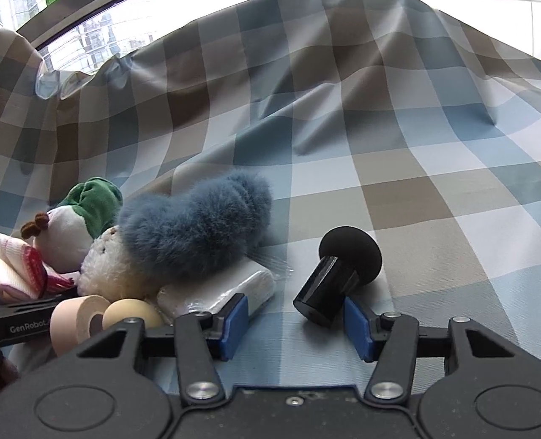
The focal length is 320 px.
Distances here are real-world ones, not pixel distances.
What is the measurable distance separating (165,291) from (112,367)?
0.114 metres

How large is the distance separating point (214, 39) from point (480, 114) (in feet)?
1.229

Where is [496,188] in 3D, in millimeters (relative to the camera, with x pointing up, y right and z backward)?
(27, 185, -210)

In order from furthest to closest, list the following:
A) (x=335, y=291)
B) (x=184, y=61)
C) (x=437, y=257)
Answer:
(x=184, y=61) → (x=437, y=257) → (x=335, y=291)

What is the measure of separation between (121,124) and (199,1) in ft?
1.296

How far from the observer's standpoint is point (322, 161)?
311 millimetres

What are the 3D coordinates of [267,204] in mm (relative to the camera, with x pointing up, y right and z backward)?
(10, -2, -197)

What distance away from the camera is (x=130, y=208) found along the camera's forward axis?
0.184 meters

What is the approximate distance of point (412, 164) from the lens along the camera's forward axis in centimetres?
26.8

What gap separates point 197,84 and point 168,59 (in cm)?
7.4

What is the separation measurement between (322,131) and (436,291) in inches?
8.88

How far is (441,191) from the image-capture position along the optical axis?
227 millimetres

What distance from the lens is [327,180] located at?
0.281m

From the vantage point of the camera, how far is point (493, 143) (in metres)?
0.267

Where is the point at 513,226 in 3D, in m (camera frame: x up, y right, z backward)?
(-0.005, 0.169, -0.173)

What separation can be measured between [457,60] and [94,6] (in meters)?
0.804

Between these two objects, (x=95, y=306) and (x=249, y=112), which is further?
(x=249, y=112)

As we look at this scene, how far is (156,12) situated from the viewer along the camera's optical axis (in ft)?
2.045

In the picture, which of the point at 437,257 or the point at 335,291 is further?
the point at 437,257

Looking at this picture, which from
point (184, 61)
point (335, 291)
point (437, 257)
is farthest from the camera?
point (184, 61)

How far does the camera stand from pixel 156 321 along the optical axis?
0.160m

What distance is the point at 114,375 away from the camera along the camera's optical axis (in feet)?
0.205

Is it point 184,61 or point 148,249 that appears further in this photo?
point 184,61
